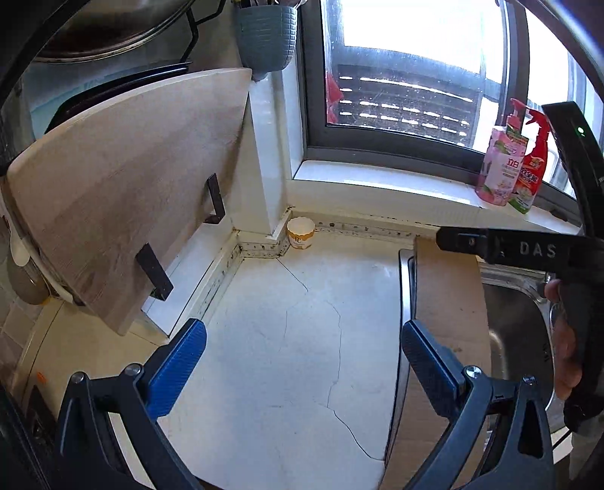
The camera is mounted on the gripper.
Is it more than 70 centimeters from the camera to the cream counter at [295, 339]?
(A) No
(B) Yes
A
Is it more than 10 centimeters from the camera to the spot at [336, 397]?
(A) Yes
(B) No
A
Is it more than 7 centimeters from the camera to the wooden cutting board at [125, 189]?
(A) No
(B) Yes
B
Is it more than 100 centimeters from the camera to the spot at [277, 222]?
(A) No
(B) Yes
A
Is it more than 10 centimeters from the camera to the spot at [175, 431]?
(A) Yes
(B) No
A
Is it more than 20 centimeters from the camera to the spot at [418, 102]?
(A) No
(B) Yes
B
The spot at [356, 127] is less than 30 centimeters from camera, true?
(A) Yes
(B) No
B
